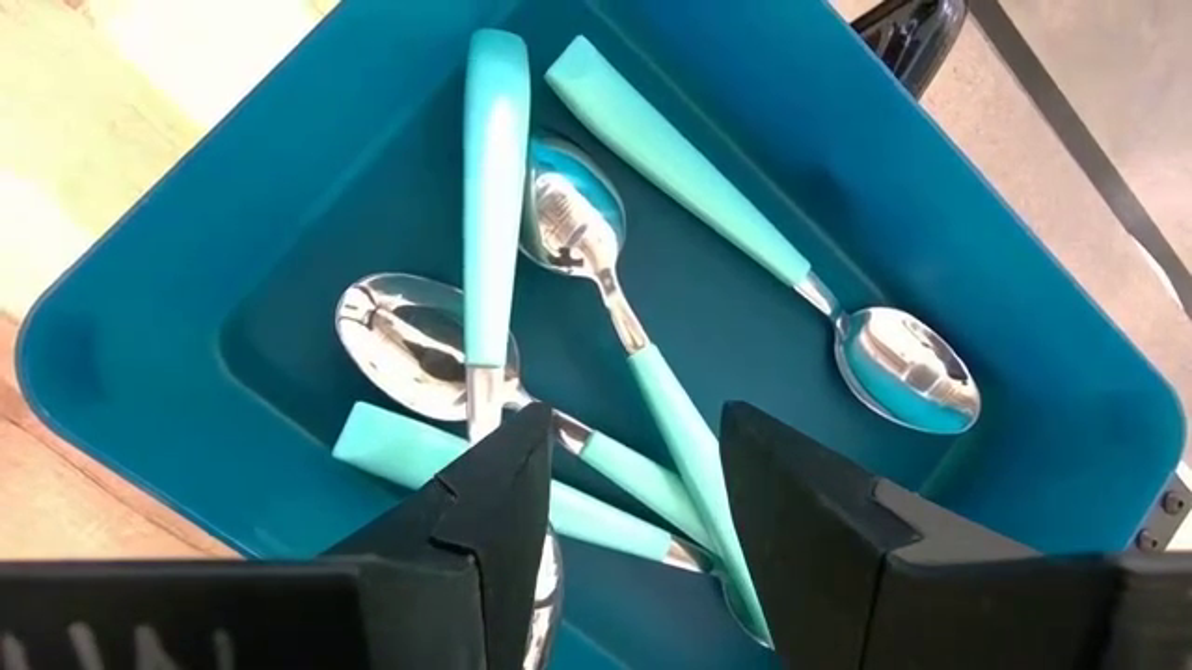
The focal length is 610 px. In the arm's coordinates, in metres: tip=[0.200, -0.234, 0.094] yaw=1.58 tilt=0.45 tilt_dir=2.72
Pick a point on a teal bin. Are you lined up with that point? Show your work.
Teal bin: pixel (192, 378)
Going straight down, the gripper lands at: (567, 400)
Error right in the image ~ -0.109 m
Error up in the image ~ 0.008 m
Image right, in the arm's axes = (cos(yaw), sin(yaw)) = (cos(1.58), sin(1.58)) = (-0.009, 1.000)
Image up, in the arm's axes = (-sin(yaw), cos(yaw)) = (-1.000, -0.009)
Move = error right * image right + error up * image up = -0.109 * (-0.009, 1.000) + 0.008 * (-1.000, -0.009) = (-0.007, -0.109) m
New position = tip + move = (0.200, -0.234) + (-0.007, -0.109) = (0.193, -0.343) m
Length of the move = sqrt((-0.007)**2 + (-0.109)**2) = 0.109 m
Lined up (within 0.02 m)? 0.109 >= 0.02, so no
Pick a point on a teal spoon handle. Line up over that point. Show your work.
Teal spoon handle: pixel (392, 445)
Going straight down, the gripper lands at: (567, 400)
Error right in the image ~ -0.054 m
Error up in the image ~ -0.012 m
Image right, in the arm's axes = (cos(yaw), sin(yaw)) = (cos(1.58), sin(1.58)) = (-0.009, 1.000)
Image up, in the arm's axes = (-sin(yaw), cos(yaw)) = (-1.000, -0.009)
Move = error right * image right + error up * image up = -0.054 * (-0.009, 1.000) + (-0.012) * (-1.000, -0.009) = (0.012, -0.054) m
New position = tip + move = (0.200, -0.234) + (0.012, -0.054) = (0.212, -0.288) m
Length of the move = sqrt(0.012**2 + (-0.054)**2) = 0.055 m
Lined up to begin with (within 0.02 m)? 0.055 >= 0.02, so no
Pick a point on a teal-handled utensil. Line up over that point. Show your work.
Teal-handled utensil: pixel (904, 373)
Going straight down, the gripper lands at: (567, 400)
Error right in the image ~ 0.119 m
Error up in the image ~ 0.009 m
Image right, in the arm's axes = (cos(yaw), sin(yaw)) = (cos(1.58), sin(1.58)) = (-0.009, 1.000)
Image up, in the arm's axes = (-sin(yaw), cos(yaw)) = (-1.000, -0.009)
Move = error right * image right + error up * image up = 0.119 * (-0.009, 1.000) + 0.009 * (-1.000, -0.009) = (-0.010, 0.119) m
New position = tip + move = (0.200, -0.234) + (-0.010, 0.119) = (0.190, -0.115) m
Length of the move = sqrt((-0.010)**2 + 0.119**2) = 0.119 m
Lined up to begin with (within 0.02 m)? 0.119 >= 0.02, so no
